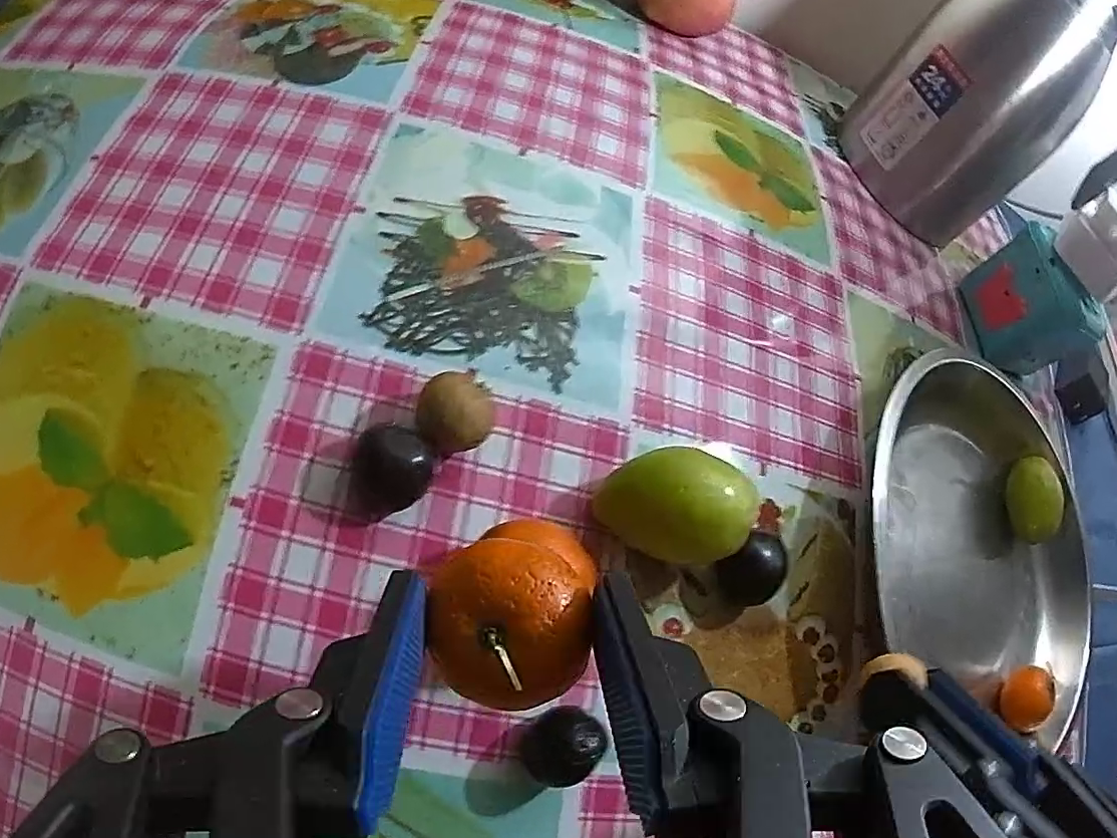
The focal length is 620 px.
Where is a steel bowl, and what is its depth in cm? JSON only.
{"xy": [973, 599], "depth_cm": 24.2}
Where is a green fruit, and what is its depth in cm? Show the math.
Position in the image: (678, 505)
Endpoints: (650, 555), (702, 450)
Apparent size = √((702 - 650)² + (555 - 450)²) = 117 px
True size ≈ 3.7 cm
Depth = focal length × true size / apparent size = 620 × 3.7 / 117 = 19.6 cm
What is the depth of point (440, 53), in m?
0.273
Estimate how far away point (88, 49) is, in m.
0.224
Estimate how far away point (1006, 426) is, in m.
0.273
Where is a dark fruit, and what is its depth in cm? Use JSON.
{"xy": [561, 745], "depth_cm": 15.7}
